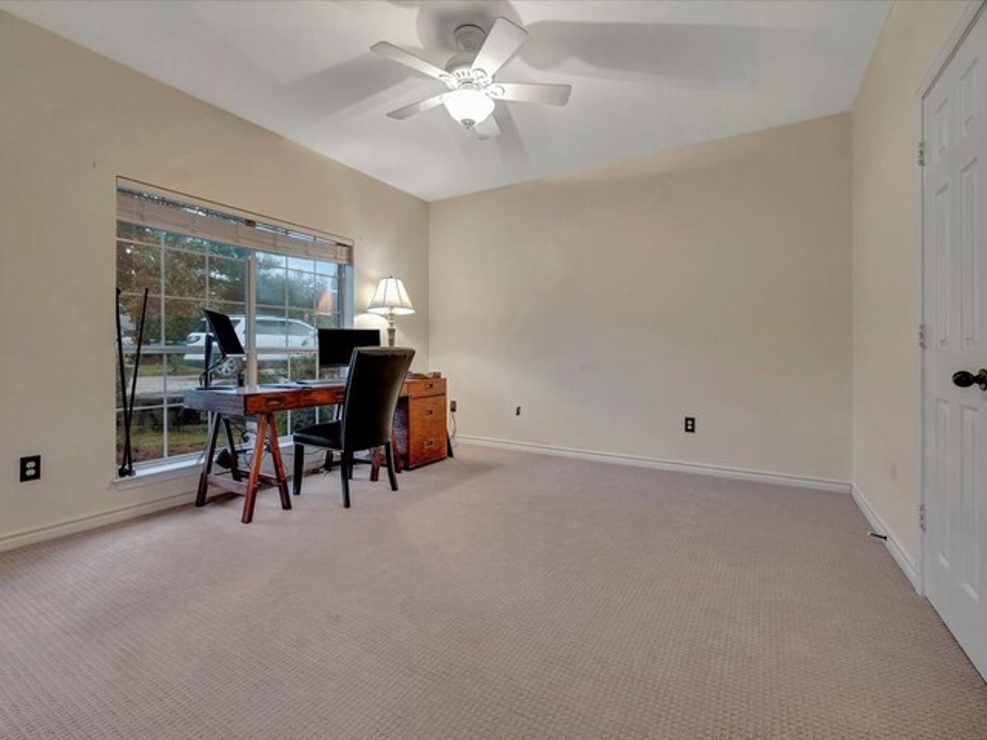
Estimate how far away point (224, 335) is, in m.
2.786
